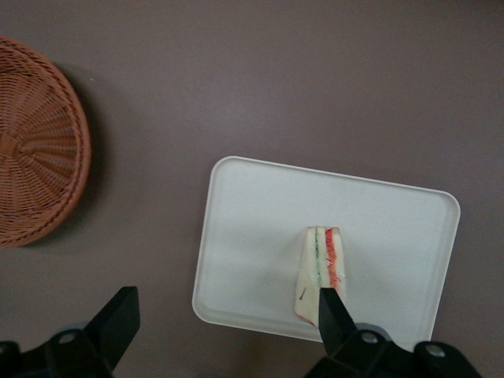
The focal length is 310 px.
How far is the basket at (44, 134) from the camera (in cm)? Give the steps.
True size ≈ 24.0 cm
Edge pixels: (45, 58), (45, 235)
Apparent size = 235 - 58 = 177 px
Distance = focal length * true size / apparent size = 310 * 24.0 / 177 = 42.0 cm
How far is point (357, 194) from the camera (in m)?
0.462
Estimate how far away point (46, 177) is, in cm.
46.2
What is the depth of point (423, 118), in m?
0.450
